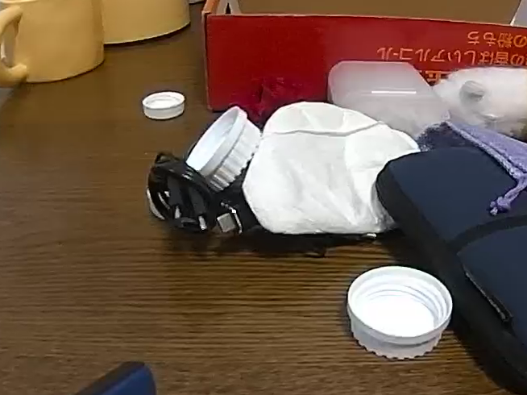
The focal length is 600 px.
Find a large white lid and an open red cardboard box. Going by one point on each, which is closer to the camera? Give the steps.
Large white lid: at (400, 313), depth ≈ 22.9 cm
Open red cardboard box: at (416, 49), depth ≈ 39.9 cm
Compare the depths: 22.9 < 39.9
Closer to the camera: large white lid
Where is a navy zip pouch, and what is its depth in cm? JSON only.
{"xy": [512, 275], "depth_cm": 22.8}
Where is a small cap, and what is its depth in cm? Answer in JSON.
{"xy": [163, 106], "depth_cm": 39.8}
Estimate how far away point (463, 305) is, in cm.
23.1
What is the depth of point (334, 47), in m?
0.390
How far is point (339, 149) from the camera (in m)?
0.300
